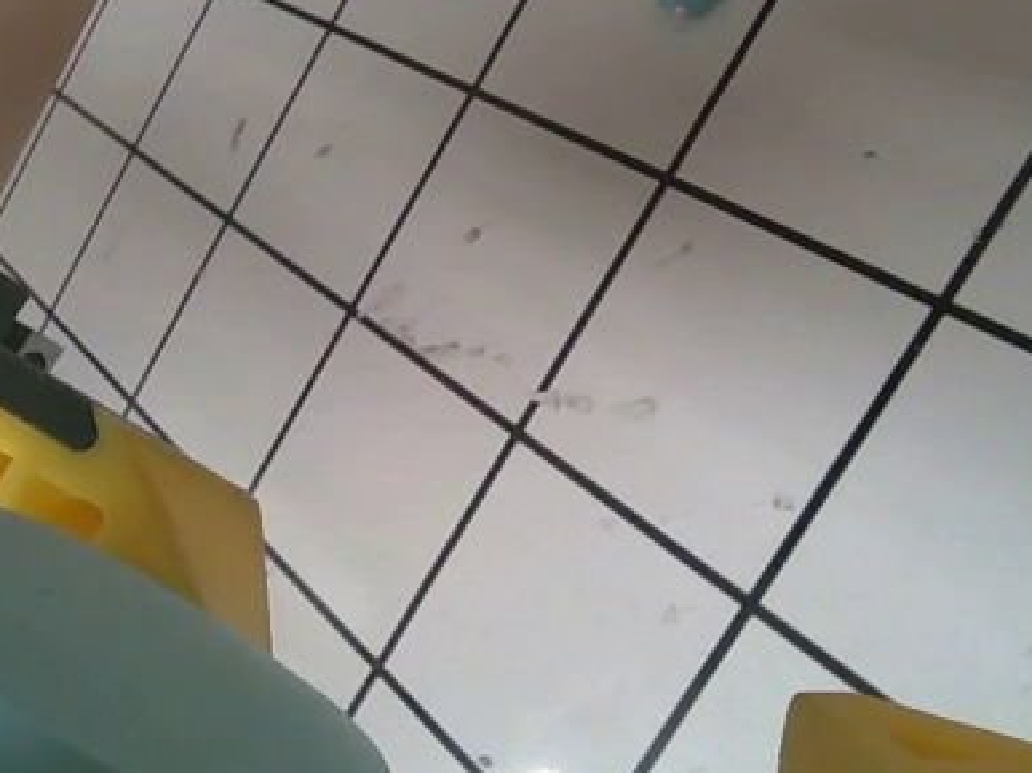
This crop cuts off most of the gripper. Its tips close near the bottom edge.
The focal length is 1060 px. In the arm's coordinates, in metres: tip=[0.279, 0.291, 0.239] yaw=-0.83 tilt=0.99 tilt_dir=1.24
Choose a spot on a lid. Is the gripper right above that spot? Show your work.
Lid: pixel (132, 742)
Spot straight below the gripper: (442, 754)
Gap right in the picture ≈ -0.005 m
Gap up in the picture ≈ 0.000 m
Picture right, in the arm's axes = (cos(yaw), sin(yaw)) = (cos(-0.83), sin(-0.83)) = (0.675, -0.738)
Picture up, in the arm's axes = (-sin(yaw), cos(yaw)) = (0.738, 0.675)
Move = gap right · picture right + gap up · picture up = -0.005 · (0.675, -0.738) + 0.000 · (0.738, 0.675) = (-0.003, 0.004) m
Target = tip + move = (0.279, 0.291) + (-0.003, 0.004) = (0.276, 0.295) m
Length of the move = √((-0.003)² + 0.004²) = 0.005 m
Lined up (within 0.02 m)? 0.005 < 0.02, so yes
